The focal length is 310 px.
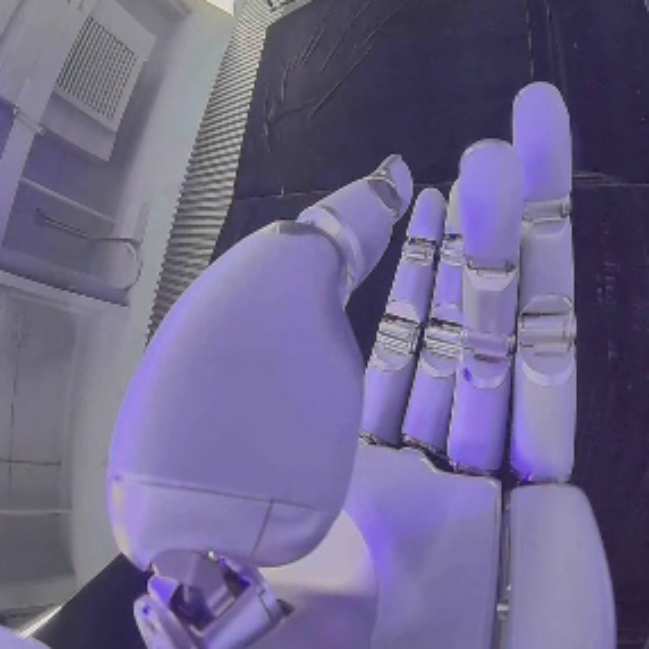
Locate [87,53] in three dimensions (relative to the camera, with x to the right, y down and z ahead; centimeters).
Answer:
(-132.0, -110.3, 109.6)

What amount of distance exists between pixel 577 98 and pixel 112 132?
6.865ft

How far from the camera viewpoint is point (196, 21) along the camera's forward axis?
5.094 ft

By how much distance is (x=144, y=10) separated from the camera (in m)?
1.33

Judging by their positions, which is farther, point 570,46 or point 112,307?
point 112,307

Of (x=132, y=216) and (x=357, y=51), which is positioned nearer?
(x=357, y=51)

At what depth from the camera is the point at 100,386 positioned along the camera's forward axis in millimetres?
1362

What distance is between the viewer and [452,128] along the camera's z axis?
0.64 m

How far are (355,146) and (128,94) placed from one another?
154.8cm

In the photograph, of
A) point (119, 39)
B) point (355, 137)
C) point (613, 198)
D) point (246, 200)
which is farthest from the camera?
point (119, 39)

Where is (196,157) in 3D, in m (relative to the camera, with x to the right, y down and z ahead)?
(-0.581, -0.577, 1.211)

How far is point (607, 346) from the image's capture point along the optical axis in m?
0.46

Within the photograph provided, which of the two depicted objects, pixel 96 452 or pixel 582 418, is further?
pixel 96 452

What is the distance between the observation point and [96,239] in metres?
1.47

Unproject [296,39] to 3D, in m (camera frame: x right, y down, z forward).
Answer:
(-0.123, -0.881, 0.975)

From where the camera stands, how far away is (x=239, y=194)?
3.315 ft

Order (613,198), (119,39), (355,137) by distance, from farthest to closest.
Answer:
(119,39) → (355,137) → (613,198)

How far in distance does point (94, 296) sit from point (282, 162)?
3.648 feet

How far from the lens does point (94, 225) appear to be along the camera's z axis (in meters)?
1.44

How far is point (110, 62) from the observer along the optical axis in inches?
48.34

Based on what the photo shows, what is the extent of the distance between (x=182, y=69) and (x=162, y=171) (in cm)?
62.7

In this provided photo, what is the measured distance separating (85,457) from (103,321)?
0.67 metres

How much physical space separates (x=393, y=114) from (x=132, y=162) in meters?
1.61
